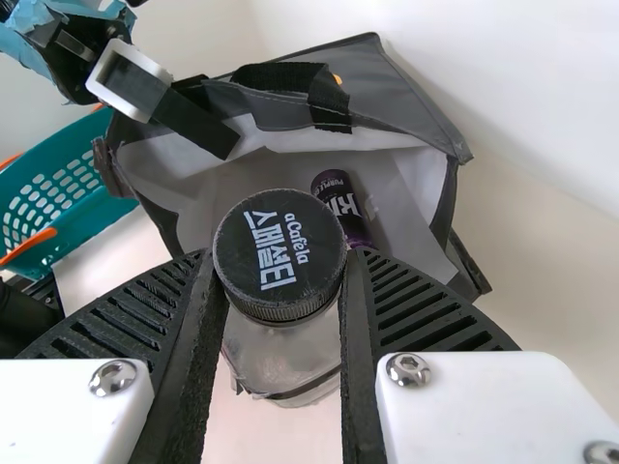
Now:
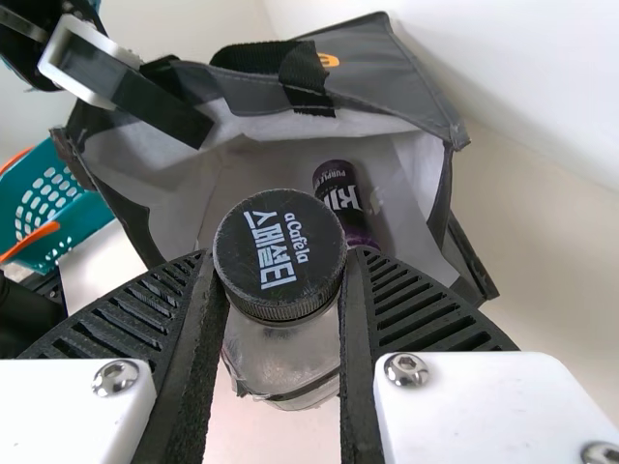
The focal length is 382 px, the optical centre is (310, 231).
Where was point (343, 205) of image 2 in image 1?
[344, 211]
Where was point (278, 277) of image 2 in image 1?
moved
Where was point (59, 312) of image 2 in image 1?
[55, 317]
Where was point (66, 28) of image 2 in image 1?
[113, 50]
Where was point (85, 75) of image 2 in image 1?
[130, 93]
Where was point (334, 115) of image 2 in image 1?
[350, 132]
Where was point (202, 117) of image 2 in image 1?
[229, 131]
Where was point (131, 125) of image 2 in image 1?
[160, 137]
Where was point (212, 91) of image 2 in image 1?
[239, 107]
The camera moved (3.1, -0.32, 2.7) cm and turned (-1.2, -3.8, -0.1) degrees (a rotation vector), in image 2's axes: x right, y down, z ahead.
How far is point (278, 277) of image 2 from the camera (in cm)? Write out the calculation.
Same point in image 1: it moved, so can't triangulate
Estimated depth ~ 10.2 cm
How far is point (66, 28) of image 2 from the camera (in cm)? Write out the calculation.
Same point in image 1: (113, 50)
Lens distortion: small
Without the rotation = (113, 50) rotated by (1.2, 3.8, 0.1) degrees = (143, 46)
Parallax in x = 143 - 66 = 77 px
Pixels from centre = 143 - 310 = -167 px
Depth = (focal length * move right - pixels from centre * move ahead) / parallax = (382 * 3.1 - (-167) * 2.7) / 77 = (1184.2 - (-450.9)) / 77 = 1635.1 / 77 = 21.2 cm
